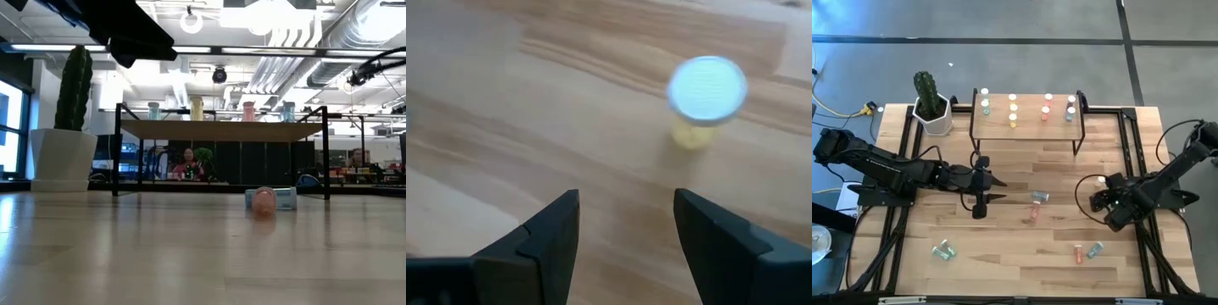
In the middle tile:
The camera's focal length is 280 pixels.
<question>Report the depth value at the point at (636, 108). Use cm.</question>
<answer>around 17.1 centimetres</answer>
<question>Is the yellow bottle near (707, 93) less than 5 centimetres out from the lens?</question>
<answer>no</answer>
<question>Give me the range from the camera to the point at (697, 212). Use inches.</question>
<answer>around 3.3 inches</answer>
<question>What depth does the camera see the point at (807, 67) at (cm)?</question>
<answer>around 15.8 centimetres</answer>
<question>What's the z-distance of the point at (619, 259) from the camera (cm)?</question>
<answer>around 15.5 centimetres</answer>
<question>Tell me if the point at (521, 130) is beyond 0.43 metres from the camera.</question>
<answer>no</answer>
